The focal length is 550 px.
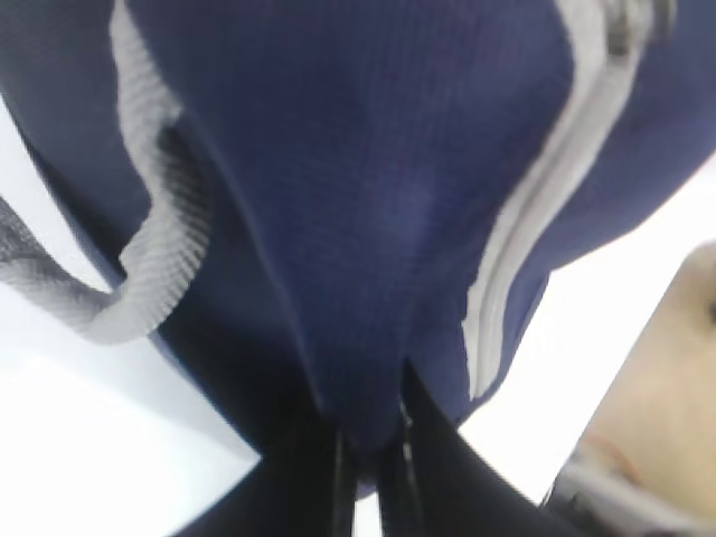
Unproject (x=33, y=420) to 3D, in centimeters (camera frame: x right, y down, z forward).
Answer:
(-14.4, 7.5, 24.7)

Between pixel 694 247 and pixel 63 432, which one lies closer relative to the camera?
pixel 63 432

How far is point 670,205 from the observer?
352 millimetres

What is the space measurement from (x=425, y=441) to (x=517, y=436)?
0.765 feet

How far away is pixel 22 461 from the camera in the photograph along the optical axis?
9.50 inches

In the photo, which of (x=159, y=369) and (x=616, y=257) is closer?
(x=159, y=369)

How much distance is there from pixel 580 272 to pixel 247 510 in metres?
0.298

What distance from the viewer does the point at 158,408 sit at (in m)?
0.260

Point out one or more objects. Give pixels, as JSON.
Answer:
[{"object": "navy fabric", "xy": [369, 169]}]

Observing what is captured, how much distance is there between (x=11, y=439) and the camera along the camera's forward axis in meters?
0.242

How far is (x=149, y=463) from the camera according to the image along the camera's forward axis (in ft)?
0.830

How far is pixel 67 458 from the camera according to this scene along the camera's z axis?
0.808 ft

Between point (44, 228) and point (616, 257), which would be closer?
point (44, 228)

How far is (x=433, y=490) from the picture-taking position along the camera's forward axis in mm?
70

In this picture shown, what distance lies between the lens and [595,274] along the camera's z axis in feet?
1.074

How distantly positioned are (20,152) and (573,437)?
0.321 metres

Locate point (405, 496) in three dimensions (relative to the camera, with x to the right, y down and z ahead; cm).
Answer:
(0.6, 3.1, 7.0)

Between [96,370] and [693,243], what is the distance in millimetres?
348
